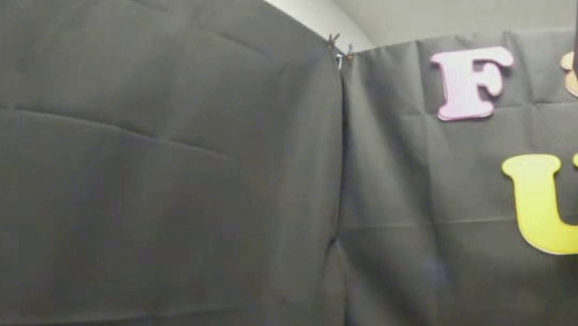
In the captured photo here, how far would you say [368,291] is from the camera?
942 mm

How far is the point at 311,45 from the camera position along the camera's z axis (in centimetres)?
129.2

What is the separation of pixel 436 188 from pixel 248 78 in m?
0.672

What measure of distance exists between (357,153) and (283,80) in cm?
37.6

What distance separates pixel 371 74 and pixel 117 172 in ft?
3.298

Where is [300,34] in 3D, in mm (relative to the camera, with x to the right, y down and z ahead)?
(15, -573, 1250)

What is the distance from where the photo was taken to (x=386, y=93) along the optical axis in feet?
3.920

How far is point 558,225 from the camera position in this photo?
0.686 metres

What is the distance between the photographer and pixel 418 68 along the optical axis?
3.863 feet

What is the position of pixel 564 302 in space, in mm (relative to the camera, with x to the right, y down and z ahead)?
(717, 380, 597)

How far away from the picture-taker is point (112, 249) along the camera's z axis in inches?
22.05

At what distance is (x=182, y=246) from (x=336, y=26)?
2.270 m

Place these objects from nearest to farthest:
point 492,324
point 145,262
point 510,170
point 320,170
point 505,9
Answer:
point 145,262, point 492,324, point 510,170, point 320,170, point 505,9

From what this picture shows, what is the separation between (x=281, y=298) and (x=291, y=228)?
22.3cm

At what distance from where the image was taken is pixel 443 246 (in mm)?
874

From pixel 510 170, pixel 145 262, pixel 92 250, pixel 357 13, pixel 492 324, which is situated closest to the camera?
pixel 92 250

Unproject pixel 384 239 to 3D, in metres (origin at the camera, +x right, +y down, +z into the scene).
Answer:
(0.287, 0.260, 0.969)

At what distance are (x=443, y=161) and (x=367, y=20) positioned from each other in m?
2.279

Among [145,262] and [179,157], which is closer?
[145,262]

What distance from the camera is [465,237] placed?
0.846 metres

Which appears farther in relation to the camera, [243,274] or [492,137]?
[492,137]

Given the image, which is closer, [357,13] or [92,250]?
[92,250]

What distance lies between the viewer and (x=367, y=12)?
8.614 feet
